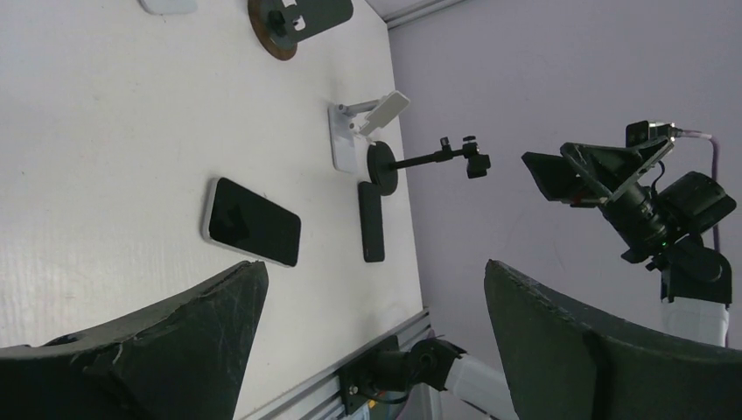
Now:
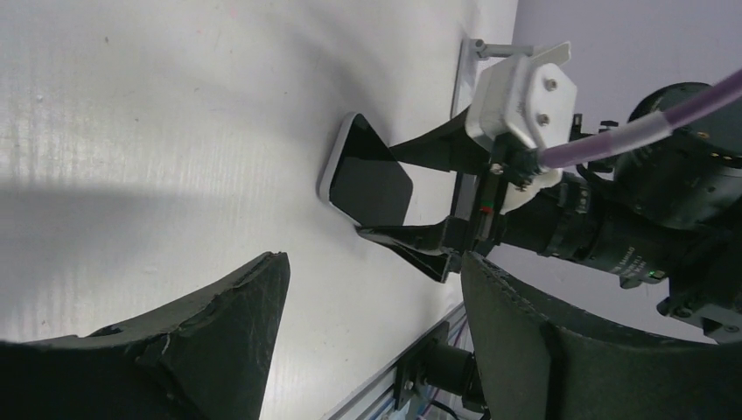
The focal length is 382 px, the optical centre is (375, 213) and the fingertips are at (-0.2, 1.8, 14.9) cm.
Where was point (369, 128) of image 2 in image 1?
[237, 185]
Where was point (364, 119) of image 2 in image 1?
[229, 180]
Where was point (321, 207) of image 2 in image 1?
[208, 246]
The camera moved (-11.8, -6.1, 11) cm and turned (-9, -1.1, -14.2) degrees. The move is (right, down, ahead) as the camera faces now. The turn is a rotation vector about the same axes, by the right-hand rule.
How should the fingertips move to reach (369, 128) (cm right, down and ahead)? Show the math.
In image 1: (237, 185)
Lens distortion: small
Without the rotation = (237, 185) rotated by (9, 1.1, 14.2) degrees = (260, 91)
Disparity in x = 260 − 369 = -109 px
Pixels from centre = 260 − 375 = -115 px
Depth = (focal length × move right − pixels from centre × move ahead) / disparity = (382 × (-11.8) − (-115) × 11) / (-109) = (-4507.6 − (-1265)) / (-109) = -3242.6 / (-109) = 29.7 cm
Right of the camera = (x − centre x) × depth / focal length = (369 − 375) × 29.7 / 382 = -0.5 cm
Down from the camera = (y − centre y) × depth / focal length = (128 − 213) × 29.7 / 382 = -6.6 cm
Offset = (right, down, depth) − fingertips = (-0.5, -6.6, 29.7) − (-0.2, 1.8, 14.9) = (-0.3, -8.4, 14.8) cm
Between the fingers? no
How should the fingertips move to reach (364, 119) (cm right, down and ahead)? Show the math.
In image 1: (229, 180)
Lens distortion: small
Without the rotation = (229, 180) rotated by (9, 1.1, 14.2) degrees = (253, 84)
Disparity in x = 253 − 364 = -111 px
Pixels from centre = 253 − 375 = -122 px
Depth = (focal length × move right − pixels from centre × move ahead) / disparity = (382 × (-11.8) − (-122) × 11) / (-111) = (-4507.6 − (-1342)) / (-111) = -3165.6 / (-111) = 28.5 cm
Right of the camera = (x − centre x) × depth / focal length = (364 − 375) × 28.5 / 382 = -0.8 cm
Down from the camera = (y − centre y) × depth / focal length = (119 − 213) × 28.5 / 382 = -7.0 cm
Offset = (right, down, depth) − fingertips = (-0.8, -7.0, 28.5) − (-0.2, 1.8, 14.9) = (-0.6, -8.8, 13.6) cm
Between the fingers? no
